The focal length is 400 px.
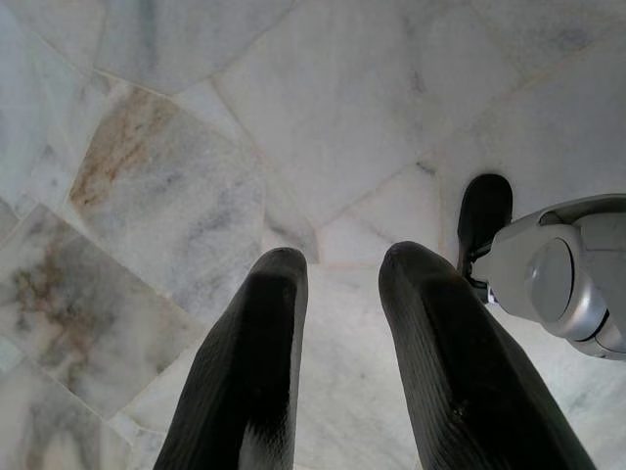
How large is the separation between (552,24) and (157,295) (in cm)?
78.7

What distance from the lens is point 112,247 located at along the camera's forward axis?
0.769 metres

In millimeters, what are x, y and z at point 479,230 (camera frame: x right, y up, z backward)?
(237, 4, -579)

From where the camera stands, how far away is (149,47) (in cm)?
69.4

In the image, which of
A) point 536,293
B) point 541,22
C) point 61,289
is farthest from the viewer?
point 61,289

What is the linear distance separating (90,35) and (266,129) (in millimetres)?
376

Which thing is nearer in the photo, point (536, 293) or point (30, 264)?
point (536, 293)

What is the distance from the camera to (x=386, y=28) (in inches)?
24.13

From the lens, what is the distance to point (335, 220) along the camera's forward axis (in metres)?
0.665

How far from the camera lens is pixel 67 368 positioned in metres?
0.836

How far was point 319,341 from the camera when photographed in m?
0.698

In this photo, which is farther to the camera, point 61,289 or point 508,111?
point 61,289

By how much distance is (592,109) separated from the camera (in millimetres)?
570

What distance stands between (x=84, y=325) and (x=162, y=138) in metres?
0.420

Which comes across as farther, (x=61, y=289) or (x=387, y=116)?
(x=61, y=289)

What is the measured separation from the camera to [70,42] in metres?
0.730

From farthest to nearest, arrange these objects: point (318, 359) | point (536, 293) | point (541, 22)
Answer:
point (318, 359) > point (541, 22) > point (536, 293)

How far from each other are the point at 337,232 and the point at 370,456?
15.85 inches

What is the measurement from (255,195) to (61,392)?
62.0cm

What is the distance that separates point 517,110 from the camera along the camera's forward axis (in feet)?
1.935

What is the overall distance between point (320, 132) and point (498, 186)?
287mm

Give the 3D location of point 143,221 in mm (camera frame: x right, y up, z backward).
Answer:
(-324, 22, -746)

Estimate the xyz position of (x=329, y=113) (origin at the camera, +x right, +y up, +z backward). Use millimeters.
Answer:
(20, 194, -645)
